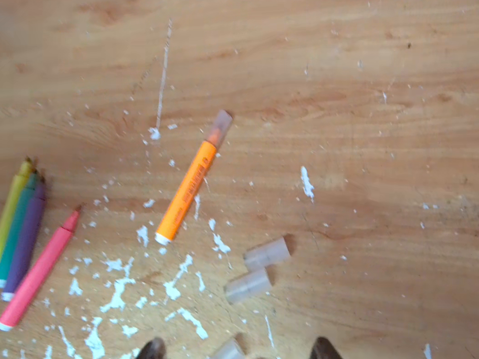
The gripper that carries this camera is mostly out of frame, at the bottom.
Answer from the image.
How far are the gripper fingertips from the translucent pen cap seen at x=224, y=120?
24.0 cm

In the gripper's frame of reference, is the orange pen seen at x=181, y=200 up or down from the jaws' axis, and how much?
down by 5.6 cm

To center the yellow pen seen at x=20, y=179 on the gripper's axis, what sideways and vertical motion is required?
left by 24.7 cm, down by 7.3 cm

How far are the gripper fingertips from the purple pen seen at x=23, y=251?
31.0 cm

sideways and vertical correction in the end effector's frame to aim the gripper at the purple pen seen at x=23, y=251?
left by 21.5 cm, down by 11.6 cm

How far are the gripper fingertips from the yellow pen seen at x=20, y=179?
36.5 cm

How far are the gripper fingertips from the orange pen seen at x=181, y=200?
19.7 cm

